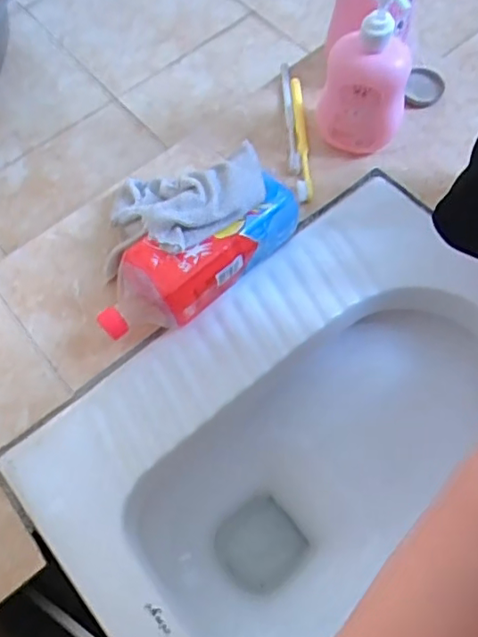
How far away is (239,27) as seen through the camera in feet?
3.721

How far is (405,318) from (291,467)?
21.1 cm

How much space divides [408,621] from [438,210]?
0.776 feet

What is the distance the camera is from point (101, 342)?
1.914 feet

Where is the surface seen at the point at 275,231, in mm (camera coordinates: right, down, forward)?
(35, -87, 584)

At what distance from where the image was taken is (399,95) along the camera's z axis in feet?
2.043

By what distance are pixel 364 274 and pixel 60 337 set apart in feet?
1.069

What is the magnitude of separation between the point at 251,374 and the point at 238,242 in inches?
5.09

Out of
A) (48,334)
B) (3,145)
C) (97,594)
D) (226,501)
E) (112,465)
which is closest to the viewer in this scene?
(97,594)

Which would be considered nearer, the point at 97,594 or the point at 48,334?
the point at 97,594

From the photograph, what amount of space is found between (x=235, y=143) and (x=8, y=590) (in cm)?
54.2

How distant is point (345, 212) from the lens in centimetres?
66.1

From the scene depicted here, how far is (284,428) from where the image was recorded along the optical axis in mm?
653

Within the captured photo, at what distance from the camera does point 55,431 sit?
0.543 m

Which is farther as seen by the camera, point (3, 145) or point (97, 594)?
point (3, 145)

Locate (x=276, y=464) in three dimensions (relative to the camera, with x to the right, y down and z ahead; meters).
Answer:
(0.043, 0.168, 0.662)

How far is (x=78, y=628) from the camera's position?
512mm

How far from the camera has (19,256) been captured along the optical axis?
0.644 m

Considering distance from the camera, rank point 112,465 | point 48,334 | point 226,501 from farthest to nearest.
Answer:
point 226,501, point 48,334, point 112,465

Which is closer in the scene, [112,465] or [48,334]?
[112,465]

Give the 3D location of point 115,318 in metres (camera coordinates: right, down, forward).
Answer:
(-0.119, 0.001, 0.547)

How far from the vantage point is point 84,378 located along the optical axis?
0.573 meters

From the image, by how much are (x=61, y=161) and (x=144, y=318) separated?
502 millimetres
